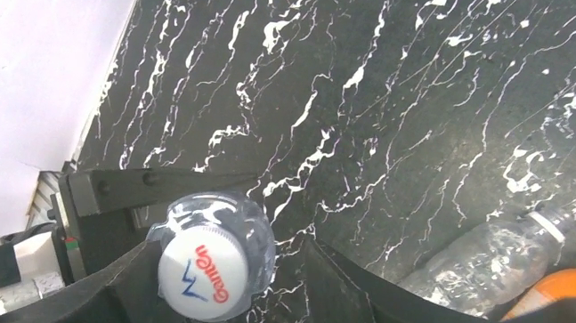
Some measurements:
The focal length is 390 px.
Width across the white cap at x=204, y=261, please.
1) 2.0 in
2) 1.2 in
2) 1.2 in
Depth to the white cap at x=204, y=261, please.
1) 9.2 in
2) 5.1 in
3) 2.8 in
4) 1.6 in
2) 5.1 in
